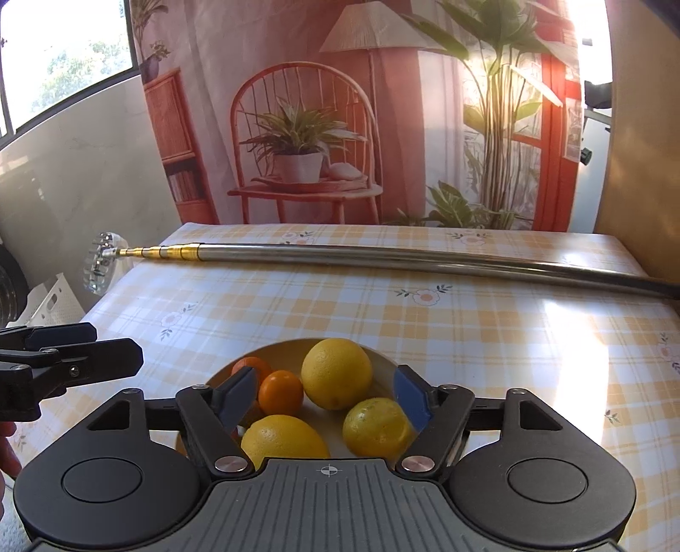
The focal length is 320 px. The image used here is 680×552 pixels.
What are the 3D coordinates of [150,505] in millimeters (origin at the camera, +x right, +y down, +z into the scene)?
(-31, 37, 41)

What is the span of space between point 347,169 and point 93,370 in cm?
75.7

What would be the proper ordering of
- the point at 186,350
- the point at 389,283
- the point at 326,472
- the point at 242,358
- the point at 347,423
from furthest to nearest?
the point at 389,283
the point at 186,350
the point at 242,358
the point at 347,423
the point at 326,472

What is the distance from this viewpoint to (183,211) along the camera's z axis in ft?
3.334

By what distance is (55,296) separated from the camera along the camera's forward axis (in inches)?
34.82

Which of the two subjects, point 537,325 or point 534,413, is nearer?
point 534,413

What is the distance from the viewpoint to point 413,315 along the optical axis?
0.333m

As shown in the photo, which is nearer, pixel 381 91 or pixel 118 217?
pixel 381 91

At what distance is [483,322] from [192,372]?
1.023 ft

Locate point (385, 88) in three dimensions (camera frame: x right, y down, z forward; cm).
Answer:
(13.5, -46.8, 59.6)

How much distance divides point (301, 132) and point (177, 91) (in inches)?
16.98

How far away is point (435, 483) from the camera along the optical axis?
0.168 ft

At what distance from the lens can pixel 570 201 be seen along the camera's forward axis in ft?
1.859

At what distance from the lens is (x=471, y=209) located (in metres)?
0.702

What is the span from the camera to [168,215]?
1214mm

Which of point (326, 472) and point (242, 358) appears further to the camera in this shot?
point (242, 358)

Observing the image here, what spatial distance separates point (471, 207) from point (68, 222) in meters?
1.495

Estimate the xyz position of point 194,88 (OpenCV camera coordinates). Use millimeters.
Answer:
(-378, -600, 712)

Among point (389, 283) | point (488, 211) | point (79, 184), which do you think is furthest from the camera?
point (79, 184)

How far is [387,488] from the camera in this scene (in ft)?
0.166

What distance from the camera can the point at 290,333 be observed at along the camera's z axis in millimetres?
338

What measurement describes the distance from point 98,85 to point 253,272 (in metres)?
1.277

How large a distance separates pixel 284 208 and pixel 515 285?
27.68 inches
